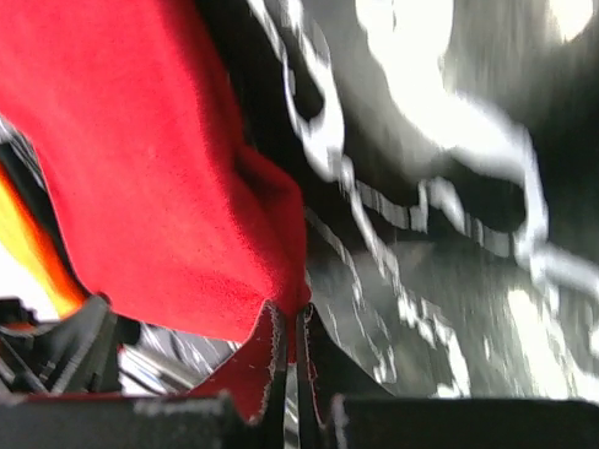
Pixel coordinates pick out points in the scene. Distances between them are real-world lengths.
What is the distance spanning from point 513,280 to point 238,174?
82 mm

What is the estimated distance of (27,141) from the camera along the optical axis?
0.397 meters

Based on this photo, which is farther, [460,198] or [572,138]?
[460,198]

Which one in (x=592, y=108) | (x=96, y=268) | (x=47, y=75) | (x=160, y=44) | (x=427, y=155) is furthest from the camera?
(x=96, y=268)

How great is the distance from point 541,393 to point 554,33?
0.096 m

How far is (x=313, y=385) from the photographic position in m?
0.082

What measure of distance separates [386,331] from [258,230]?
0.061 m

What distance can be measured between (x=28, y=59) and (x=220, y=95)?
0.454 feet

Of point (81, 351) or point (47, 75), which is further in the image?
point (81, 351)

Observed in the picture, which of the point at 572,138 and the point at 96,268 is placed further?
the point at 96,268

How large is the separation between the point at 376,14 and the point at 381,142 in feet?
0.099

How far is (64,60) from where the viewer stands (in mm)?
202

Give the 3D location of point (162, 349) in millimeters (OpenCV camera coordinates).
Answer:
(-145, 132, 500)

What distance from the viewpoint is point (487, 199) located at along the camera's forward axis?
0.107 meters

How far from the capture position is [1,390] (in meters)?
0.353

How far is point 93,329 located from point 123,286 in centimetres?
5.6

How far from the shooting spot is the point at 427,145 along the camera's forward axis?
0.110 metres

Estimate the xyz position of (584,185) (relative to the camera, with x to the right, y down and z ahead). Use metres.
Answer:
(0.053, -0.007, 0.090)

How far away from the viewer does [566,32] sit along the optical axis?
0.078 m

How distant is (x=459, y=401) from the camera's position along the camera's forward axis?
34 millimetres

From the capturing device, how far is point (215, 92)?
0.472 feet

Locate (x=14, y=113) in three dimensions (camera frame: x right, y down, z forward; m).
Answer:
(-0.179, -0.070, 0.302)

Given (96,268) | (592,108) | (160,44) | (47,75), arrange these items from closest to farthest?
(592,108) → (160,44) → (47,75) → (96,268)
